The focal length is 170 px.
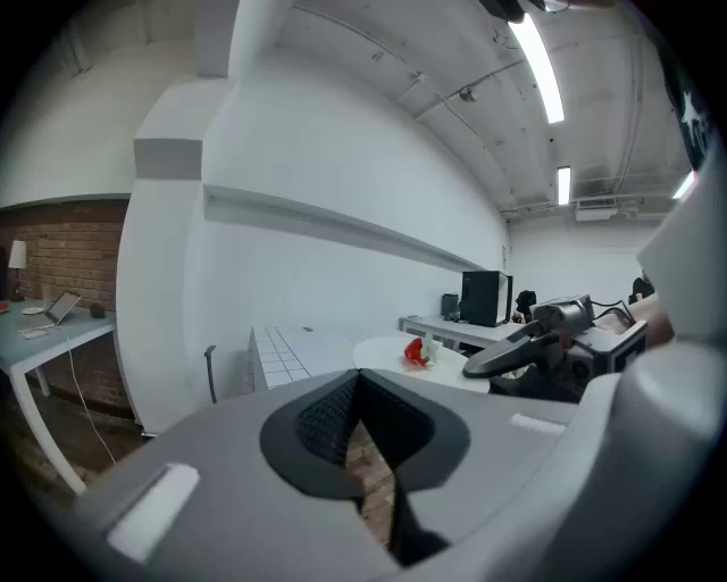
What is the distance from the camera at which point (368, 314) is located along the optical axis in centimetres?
115.3

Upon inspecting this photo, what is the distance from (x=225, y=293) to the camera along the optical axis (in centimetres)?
70.2

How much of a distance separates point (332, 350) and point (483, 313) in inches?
46.89

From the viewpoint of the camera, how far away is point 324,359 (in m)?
0.491

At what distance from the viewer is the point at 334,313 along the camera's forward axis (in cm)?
101.9

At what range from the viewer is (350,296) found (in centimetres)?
107.4

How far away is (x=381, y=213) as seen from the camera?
3.493ft

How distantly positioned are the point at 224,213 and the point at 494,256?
127.13 inches

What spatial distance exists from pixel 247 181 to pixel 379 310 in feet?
3.614

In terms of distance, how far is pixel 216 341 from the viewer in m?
0.671

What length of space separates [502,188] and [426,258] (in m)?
2.223

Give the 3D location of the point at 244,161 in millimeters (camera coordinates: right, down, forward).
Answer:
(-571, -620, 621)

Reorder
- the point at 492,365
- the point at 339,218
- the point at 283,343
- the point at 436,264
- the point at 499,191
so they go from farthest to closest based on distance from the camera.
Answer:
1. the point at 499,191
2. the point at 436,264
3. the point at 339,218
4. the point at 283,343
5. the point at 492,365

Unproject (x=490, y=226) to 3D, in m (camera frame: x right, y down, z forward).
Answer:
(1.980, -0.965, 2.202)

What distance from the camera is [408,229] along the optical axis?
1.201m

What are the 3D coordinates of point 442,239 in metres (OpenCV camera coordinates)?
(0.735, -0.456, 1.450)

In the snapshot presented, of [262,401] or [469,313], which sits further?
[469,313]

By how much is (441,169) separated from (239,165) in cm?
177.7

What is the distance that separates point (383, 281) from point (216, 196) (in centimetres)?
112.4

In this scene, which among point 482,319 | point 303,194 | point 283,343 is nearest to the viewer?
point 283,343

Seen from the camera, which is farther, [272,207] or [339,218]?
[339,218]

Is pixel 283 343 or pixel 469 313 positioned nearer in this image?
pixel 283 343

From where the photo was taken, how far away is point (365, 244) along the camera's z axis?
3.684 ft
